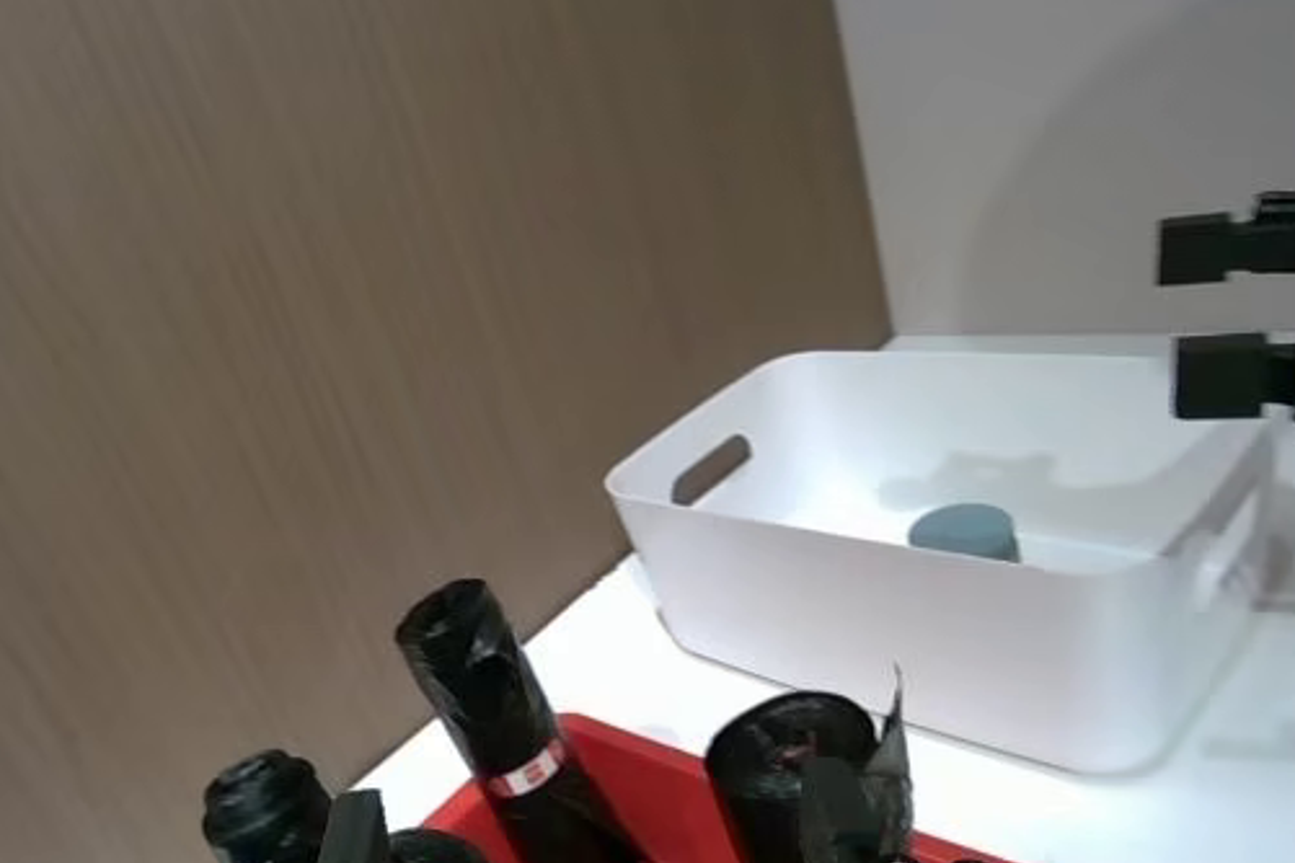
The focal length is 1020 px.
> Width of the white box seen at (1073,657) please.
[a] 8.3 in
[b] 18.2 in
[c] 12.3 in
c
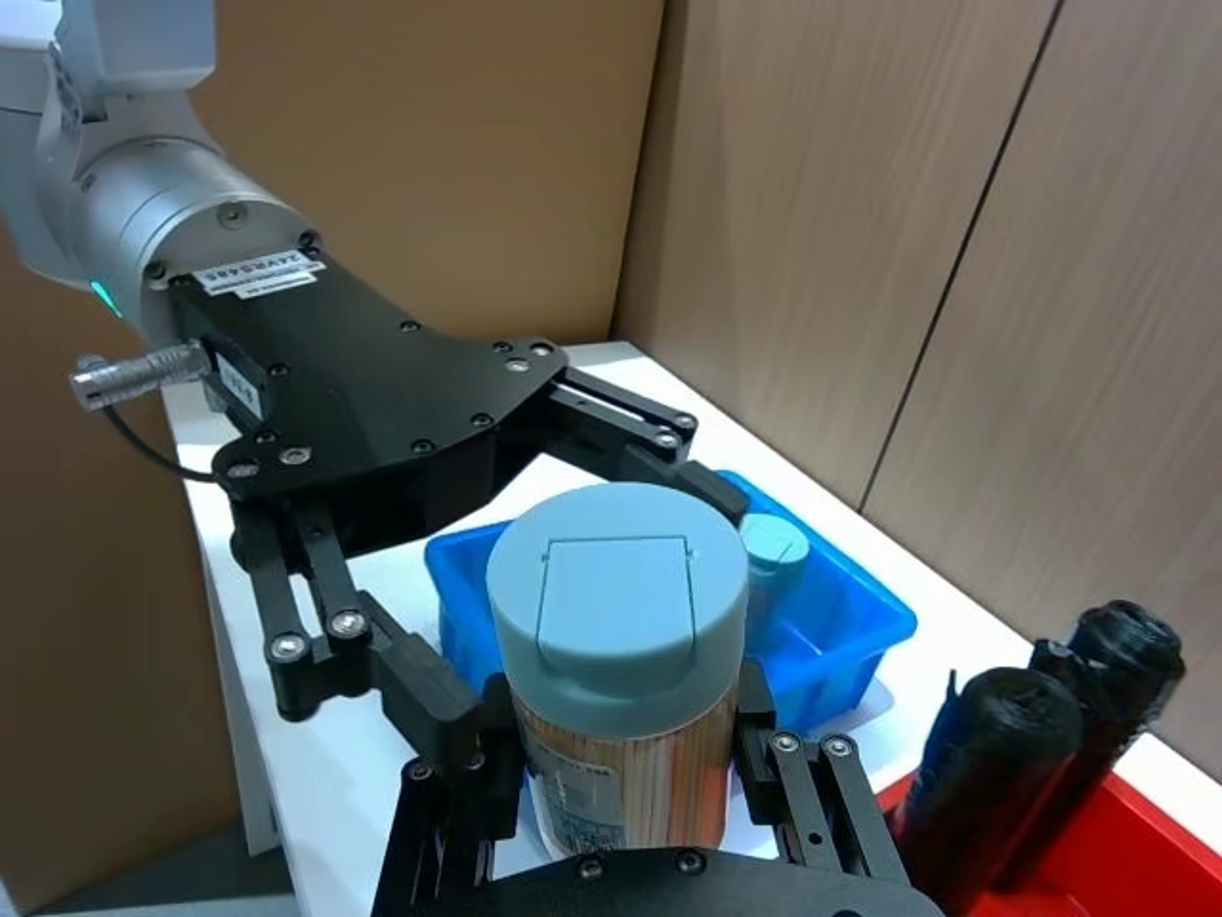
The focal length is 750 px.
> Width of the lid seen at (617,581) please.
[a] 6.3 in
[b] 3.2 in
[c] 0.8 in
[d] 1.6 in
d
